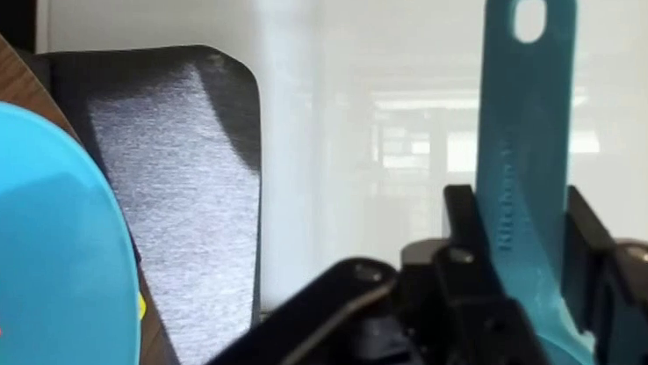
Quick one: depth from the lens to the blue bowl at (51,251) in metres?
0.27
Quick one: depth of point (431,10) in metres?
1.28
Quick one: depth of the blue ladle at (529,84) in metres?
0.15
